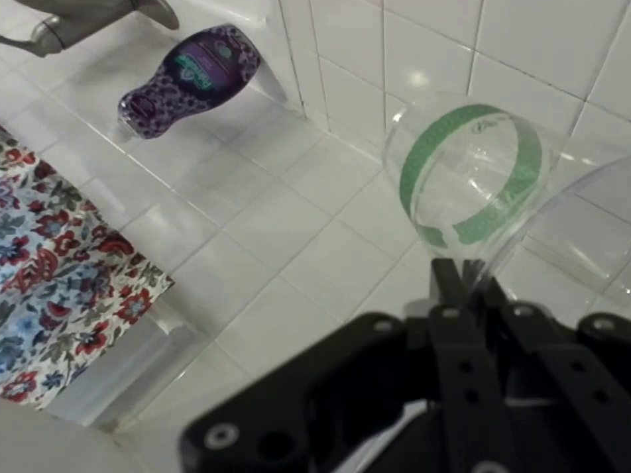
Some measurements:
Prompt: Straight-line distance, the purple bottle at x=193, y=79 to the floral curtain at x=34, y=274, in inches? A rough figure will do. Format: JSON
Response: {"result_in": 13}

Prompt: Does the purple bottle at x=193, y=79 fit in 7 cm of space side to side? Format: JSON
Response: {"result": false}

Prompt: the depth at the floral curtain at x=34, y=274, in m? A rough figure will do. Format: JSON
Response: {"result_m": 0.57}

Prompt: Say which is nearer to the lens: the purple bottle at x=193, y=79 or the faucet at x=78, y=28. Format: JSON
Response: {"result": "purple bottle"}

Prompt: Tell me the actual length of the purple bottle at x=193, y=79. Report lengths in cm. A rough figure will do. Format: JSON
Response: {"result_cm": 22}

